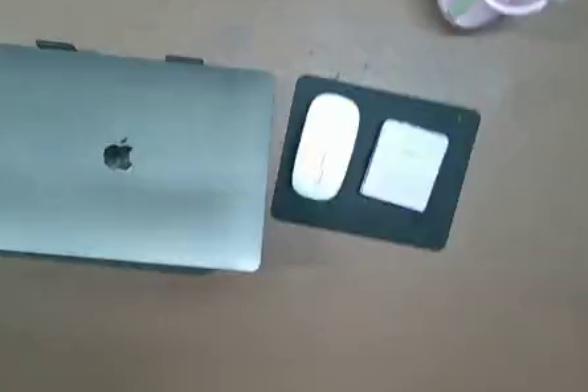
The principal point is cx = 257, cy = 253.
Express the location of the mouse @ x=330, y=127 relative to the camera as a 3D vector in cm, with the axes being x right, y down, z forward.
Answer:
(7.8, -13.3, 54.5)
How is the silver laptop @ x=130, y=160 positioned relative to the camera? Give its x, y, z in cm, where the axes are x right, y down, z forward.
Answer:
(-12.8, -9.3, 51.6)
